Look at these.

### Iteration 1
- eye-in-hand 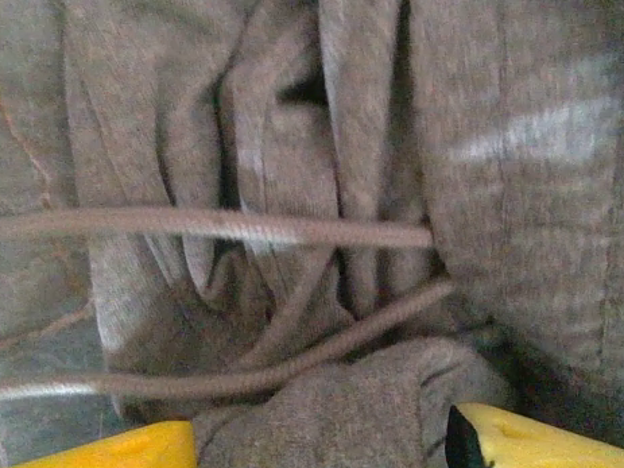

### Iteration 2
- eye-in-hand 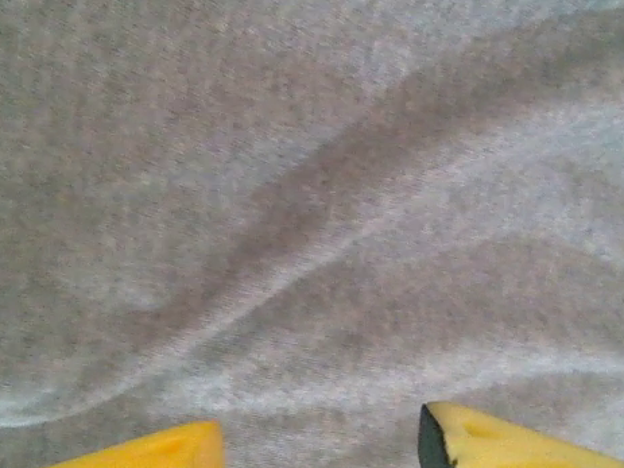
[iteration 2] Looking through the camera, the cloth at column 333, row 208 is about 6.5 in away.
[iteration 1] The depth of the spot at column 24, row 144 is 4.8 in.
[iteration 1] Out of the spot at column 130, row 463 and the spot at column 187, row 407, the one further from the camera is the spot at column 187, row 407.
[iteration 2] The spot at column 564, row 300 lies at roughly 8.1 in from the camera.
